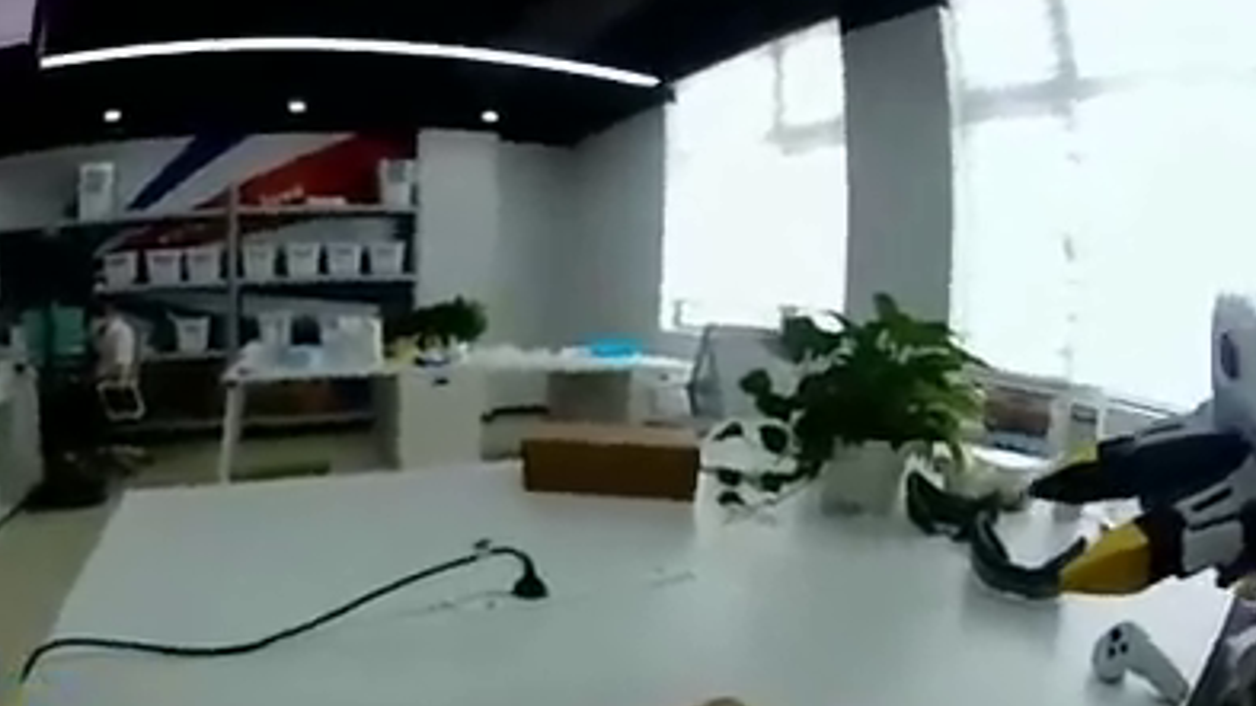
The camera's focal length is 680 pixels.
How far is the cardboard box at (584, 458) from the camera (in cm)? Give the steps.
Actual size ≈ 30.0 cm
Opposite edges: (521, 455), (697, 465)
Size in the image = sqrt((697 - 521)^2 + (465 - 455)^2) = 176 px
Distance = focal length * actual size / size in the image = 680 * 30.0 / 176 = 115.9 cm
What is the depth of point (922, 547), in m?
0.910
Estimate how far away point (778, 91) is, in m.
3.698
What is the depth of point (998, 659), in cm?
57.1
